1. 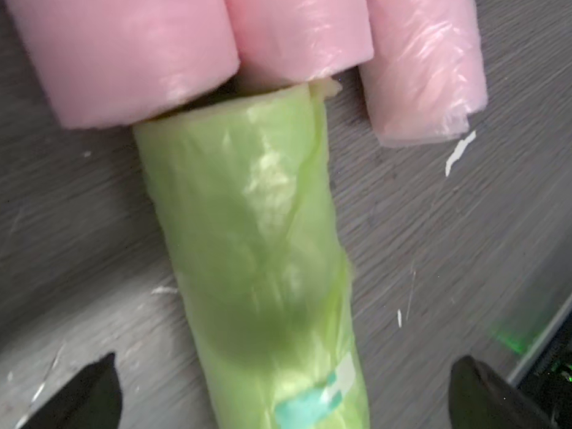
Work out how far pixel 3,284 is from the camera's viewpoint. 0.117 meters.
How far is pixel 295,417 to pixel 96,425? 0.055 meters.
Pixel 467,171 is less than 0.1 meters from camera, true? No.
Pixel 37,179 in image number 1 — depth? 0.116 meters.
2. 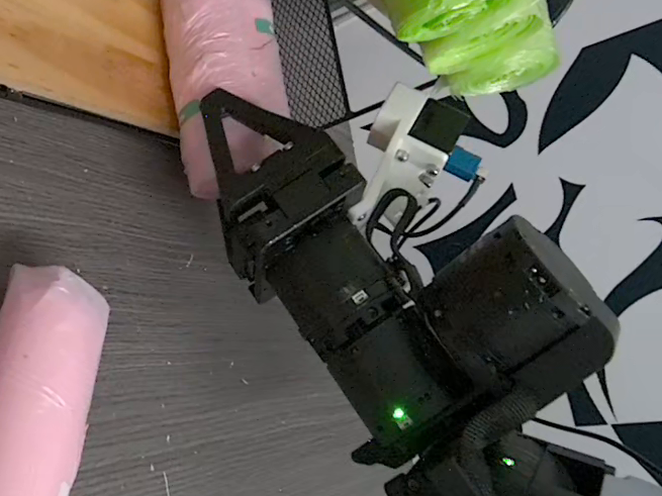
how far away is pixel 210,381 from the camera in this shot 0.435 meters.
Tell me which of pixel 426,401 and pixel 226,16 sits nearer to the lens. Pixel 426,401.
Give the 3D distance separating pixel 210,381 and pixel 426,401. 0.141 meters.
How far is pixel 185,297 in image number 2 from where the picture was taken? 0.431 meters.
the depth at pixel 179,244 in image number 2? 0.436 meters.
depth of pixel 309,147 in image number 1 0.113 meters.
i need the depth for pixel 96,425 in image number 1 0.098 meters.
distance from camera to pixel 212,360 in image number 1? 0.128 meters.
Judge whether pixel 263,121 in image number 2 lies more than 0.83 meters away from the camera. No.
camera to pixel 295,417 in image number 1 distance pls 0.127 meters.
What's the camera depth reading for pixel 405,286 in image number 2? 0.383 meters.
